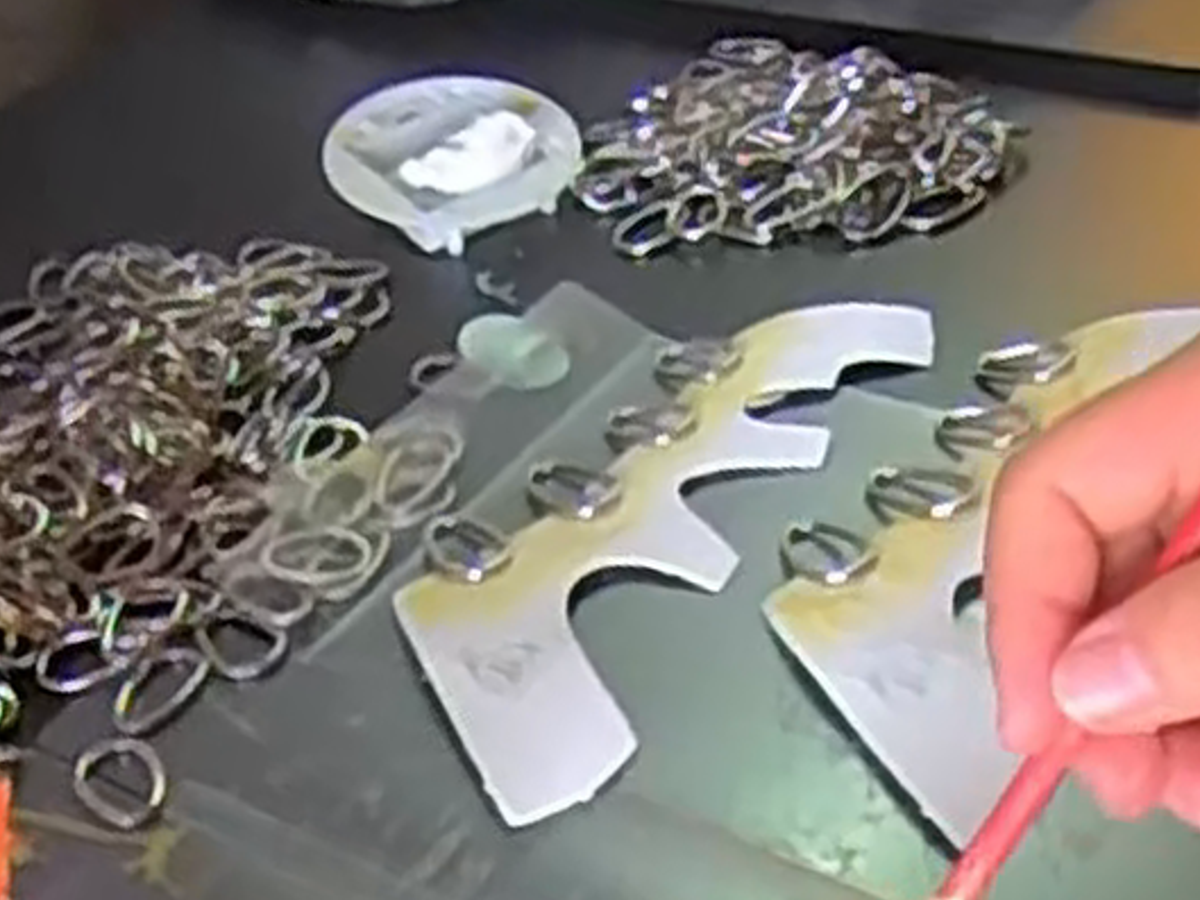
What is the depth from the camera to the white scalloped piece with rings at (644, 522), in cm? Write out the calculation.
Edges: (452, 731), (926, 311)
Real size across the line of sight ≈ 16.9 cm
Size in pixels = √((926 − 452)² + (731 − 311)²) = 633 px
Focal length ≈ 1770 px
Depth = focal length × real size ÷ size in pixels = 1770 × 16.9 ÷ 633 = 47.3 cm
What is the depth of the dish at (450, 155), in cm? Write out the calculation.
Edges: (322, 166), (581, 166)
Real size across the line of sight ≈ 9.0 cm
Size in pixels = 581 − 322 = 259 px
Depth = focal length × real size ÷ size in pixels = 1770 × 9.0 ÷ 259 = 61.5 cm
